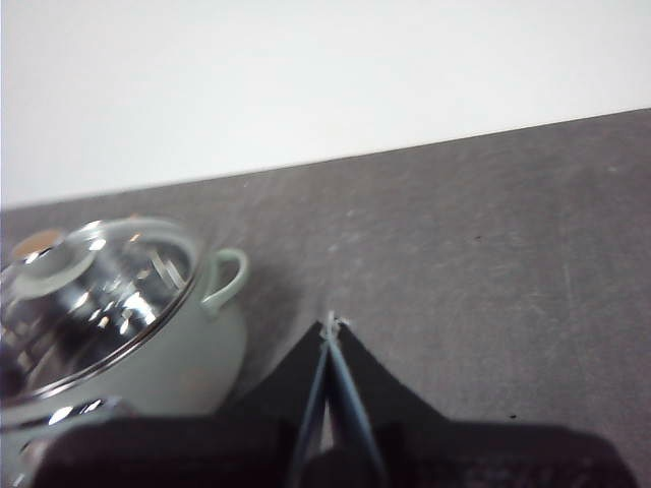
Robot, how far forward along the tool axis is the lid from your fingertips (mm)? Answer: 312 mm.
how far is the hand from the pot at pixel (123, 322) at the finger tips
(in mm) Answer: 432 mm.
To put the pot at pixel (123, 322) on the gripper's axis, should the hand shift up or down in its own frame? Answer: Down.
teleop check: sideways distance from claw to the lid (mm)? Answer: Left: 252 mm.
